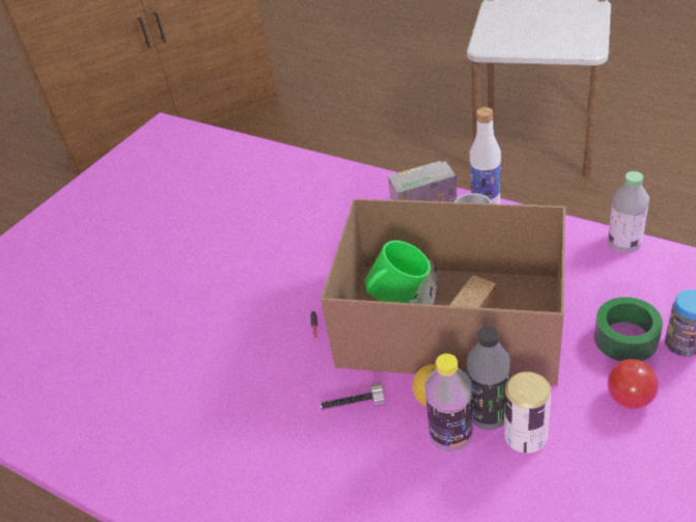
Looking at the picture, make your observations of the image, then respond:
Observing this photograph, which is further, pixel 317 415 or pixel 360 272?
pixel 360 272

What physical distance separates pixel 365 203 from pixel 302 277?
21.6 cm

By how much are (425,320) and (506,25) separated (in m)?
1.677

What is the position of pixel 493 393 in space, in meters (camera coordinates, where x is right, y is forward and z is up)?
(0.219, 1.171, -0.200)

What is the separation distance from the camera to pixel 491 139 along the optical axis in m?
1.513

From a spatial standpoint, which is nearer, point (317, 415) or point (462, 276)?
point (317, 415)

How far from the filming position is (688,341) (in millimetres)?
1256

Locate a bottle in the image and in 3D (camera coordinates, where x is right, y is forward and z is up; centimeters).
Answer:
[449, 405], at (14.8, 113.3, -21.0)

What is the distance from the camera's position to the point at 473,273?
1.493m

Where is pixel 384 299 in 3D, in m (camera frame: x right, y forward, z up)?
(0.062, 1.334, -0.065)

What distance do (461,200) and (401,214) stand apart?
16.6 centimetres

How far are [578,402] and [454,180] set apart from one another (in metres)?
0.556

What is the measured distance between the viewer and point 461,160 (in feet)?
9.359

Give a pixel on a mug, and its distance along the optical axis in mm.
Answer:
[393,280], 1308 mm

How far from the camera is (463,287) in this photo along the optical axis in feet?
4.655

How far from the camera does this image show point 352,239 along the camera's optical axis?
1.428m

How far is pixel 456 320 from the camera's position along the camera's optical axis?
1.221 metres

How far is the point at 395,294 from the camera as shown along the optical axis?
1323 millimetres

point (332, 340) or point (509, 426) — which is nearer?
point (509, 426)
